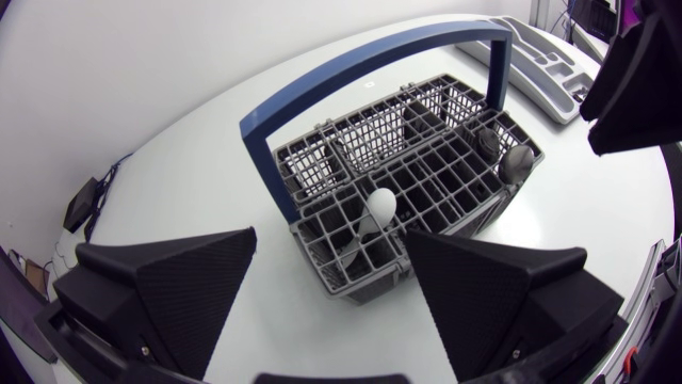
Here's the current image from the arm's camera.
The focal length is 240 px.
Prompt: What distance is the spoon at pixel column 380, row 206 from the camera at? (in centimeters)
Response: About 16.1 centimeters.

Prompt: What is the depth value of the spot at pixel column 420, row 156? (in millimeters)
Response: Looks like 182 millimeters.

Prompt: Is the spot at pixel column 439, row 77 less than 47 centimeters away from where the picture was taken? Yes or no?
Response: yes

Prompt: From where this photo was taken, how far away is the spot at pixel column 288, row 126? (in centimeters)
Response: Depth: 43.2 centimeters.

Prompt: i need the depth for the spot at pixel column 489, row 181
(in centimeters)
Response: About 15.8 centimeters from the camera.

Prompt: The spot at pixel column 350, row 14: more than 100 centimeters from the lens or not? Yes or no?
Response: no

